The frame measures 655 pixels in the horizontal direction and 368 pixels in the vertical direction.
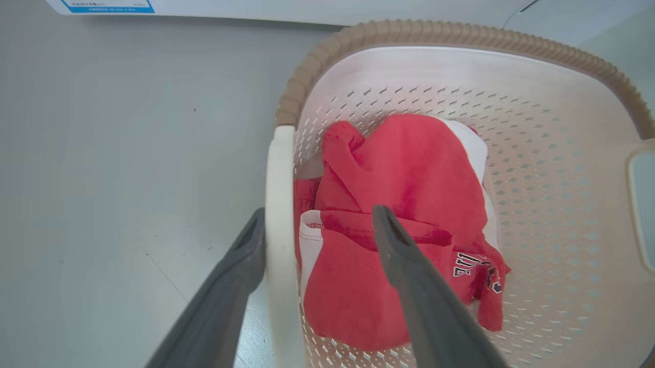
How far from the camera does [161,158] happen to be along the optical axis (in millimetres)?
200

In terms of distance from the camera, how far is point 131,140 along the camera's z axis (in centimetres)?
19.6

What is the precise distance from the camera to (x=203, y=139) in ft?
0.67

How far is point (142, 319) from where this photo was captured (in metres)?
0.17

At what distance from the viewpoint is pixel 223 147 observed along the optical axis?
0.20 metres

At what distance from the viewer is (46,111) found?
0.565 feet

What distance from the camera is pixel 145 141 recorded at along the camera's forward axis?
19.9cm

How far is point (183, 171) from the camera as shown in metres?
0.20
